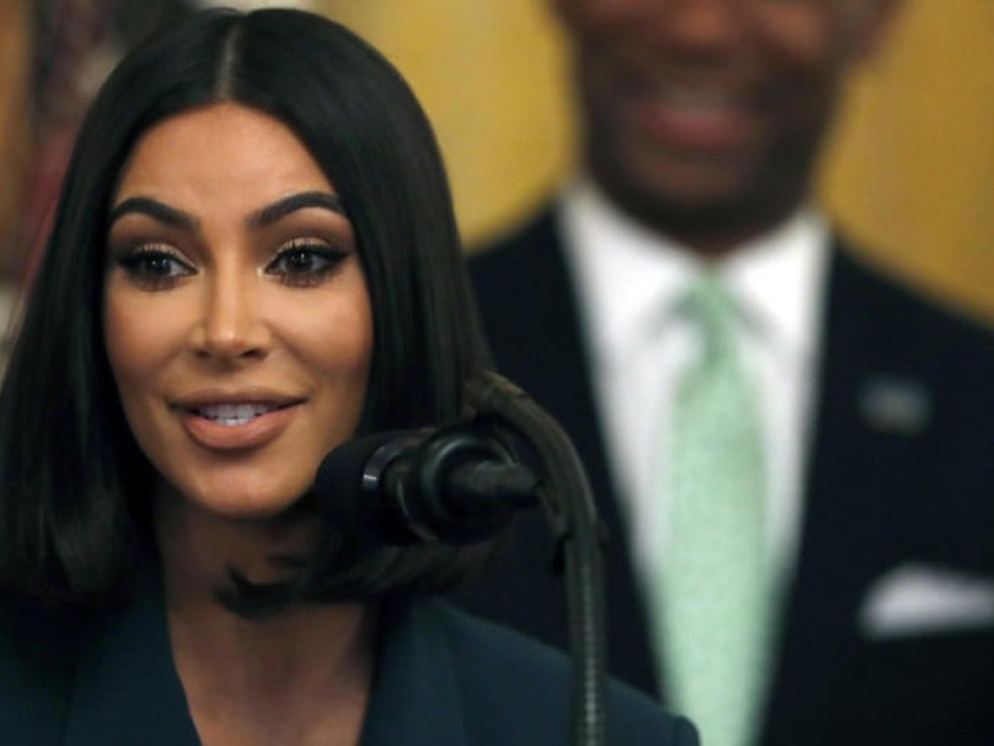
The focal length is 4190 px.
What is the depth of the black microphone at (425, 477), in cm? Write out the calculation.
Edges: (314, 504), (536, 476)
True span across the view ~ 16.5 cm
Apparent span = sqrt((536 - 314)**2 + (504 - 476)**2) = 224 px
Depth = focal length * true span / apparent span = 4190 * 16.5 / 224 = 308.6 cm
